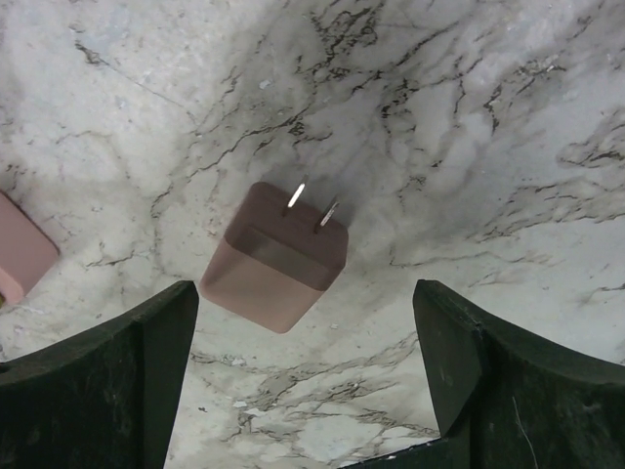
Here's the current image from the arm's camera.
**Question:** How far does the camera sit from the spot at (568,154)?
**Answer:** 13.7 cm

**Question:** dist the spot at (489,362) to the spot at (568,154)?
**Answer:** 8.8 cm

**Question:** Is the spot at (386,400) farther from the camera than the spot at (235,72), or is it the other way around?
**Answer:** the spot at (386,400)

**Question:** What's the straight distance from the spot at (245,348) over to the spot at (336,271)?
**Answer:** 9.0 cm

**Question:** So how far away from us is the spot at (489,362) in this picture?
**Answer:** 8.6 cm

